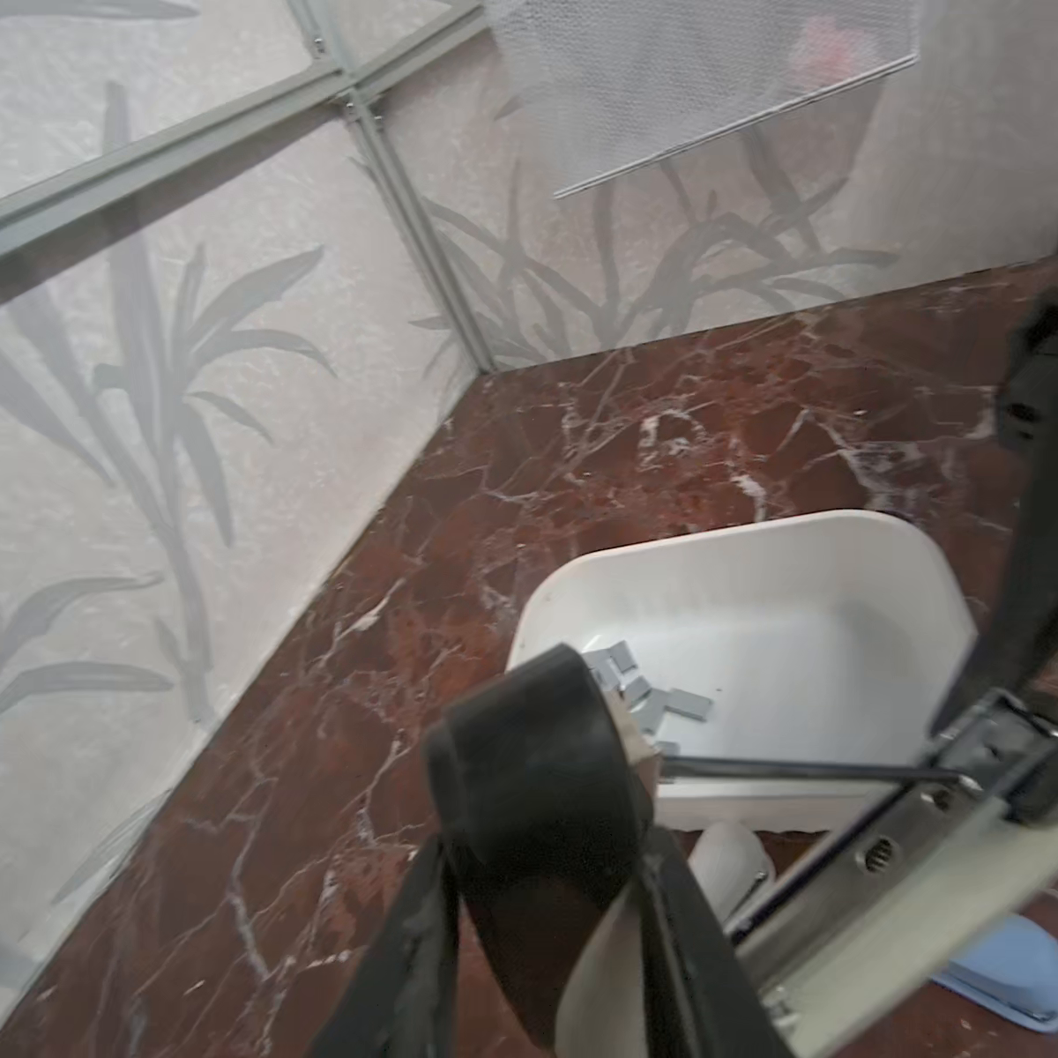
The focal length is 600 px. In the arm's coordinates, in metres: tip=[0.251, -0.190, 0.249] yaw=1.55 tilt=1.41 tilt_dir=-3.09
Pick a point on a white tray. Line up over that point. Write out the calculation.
White tray: at (803, 619)
Going straight down, the gripper lands at: (546, 870)
Offset right in the image ~ 0.078 m
Offset up in the image ~ 0.229 m
Image right, in the arm's axes = (cos(yaw), sin(yaw)) = (cos(1.55), sin(1.55)) = (0.021, 1.000)
Image up, in the arm's axes = (-sin(yaw), cos(yaw)) = (-1.000, 0.021)
Move = offset right * image right + offset up * image up = 0.078 * (0.021, 1.000) + 0.229 * (-1.000, 0.021) = (-0.227, 0.083) m
Target = tip + move = (0.251, -0.190) + (-0.227, 0.083) = (0.024, -0.107) m
Length of the move = sqrt((-0.227)**2 + 0.083**2) = 0.242 m
Already lined up (within 0.02 m)? 0.242 >= 0.02, so no
